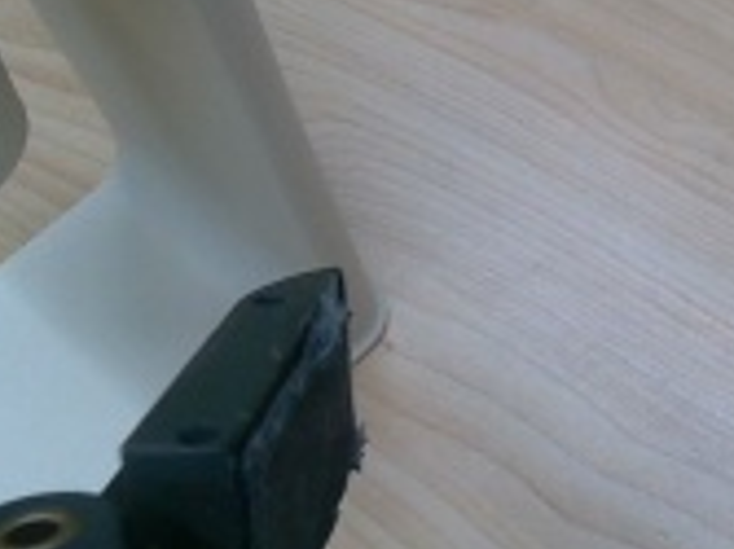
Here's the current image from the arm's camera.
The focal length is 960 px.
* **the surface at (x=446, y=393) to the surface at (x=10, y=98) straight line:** 5.0 in
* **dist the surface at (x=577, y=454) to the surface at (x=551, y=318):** 1.6 in
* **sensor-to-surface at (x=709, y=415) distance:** 9.3 in
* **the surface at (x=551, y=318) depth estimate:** 10.4 in
